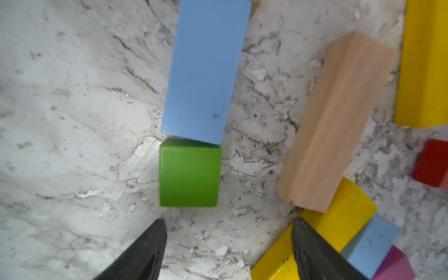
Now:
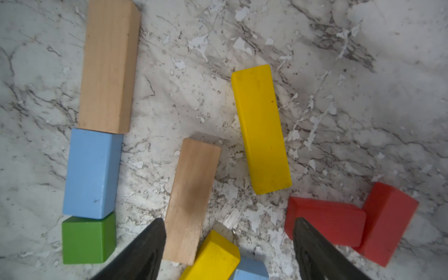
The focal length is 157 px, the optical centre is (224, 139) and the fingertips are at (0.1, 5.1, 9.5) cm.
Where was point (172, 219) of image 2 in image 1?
[315, 152]
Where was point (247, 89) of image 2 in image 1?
out of view
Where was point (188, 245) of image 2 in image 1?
[327, 188]
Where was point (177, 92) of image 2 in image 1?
out of view
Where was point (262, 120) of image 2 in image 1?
out of view
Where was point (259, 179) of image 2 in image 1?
[430, 107]
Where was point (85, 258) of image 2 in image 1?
[192, 199]
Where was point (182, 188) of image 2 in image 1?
[337, 107]
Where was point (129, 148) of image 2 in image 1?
[249, 45]
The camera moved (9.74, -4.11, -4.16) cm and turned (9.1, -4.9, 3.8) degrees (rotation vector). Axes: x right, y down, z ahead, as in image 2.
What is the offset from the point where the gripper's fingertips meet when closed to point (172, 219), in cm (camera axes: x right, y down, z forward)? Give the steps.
Same point in image 1: (315, 152)
Lens distortion: small
With the camera's turn undone = (315, 152) rotated by (-9.1, 4.9, -3.8) degrees = (338, 172)
Parallax in x = 338 - 172 = 166 px
Pixels from centre = 338 - 224 = 114 px
Depth = (focal length × move right - pixels from centre × move ahead) / parallax = (157 × 9.74 - 114 × (-4.16)) / 166 = (1529.18 - (-474.24)) / 166 = 2003.42 / 166 = 12.1 cm
Right of the camera ≈ -4.0 cm
Down from the camera ≈ 5.7 cm
Offset = (right, down, depth) - fingertips = (-4.0, 5.7, 12.1) - (0.1, 5.1, 9.5) = (-4.1, 0.6, 2.6) cm
Between the fingers? no
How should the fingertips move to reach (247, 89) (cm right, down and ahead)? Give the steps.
Same point in image 1: out of view, so can't triangulate
Estimated depth ≈ 11.9 cm
Right of the camera ≈ 1.7 cm
Down from the camera ≈ -3.5 cm
Offset = (right, down, depth) - fingertips = (1.7, -3.5, 11.9) - (0.1, 5.1, 9.5) = (1.6, -8.6, 2.4) cm
Between the fingers? no
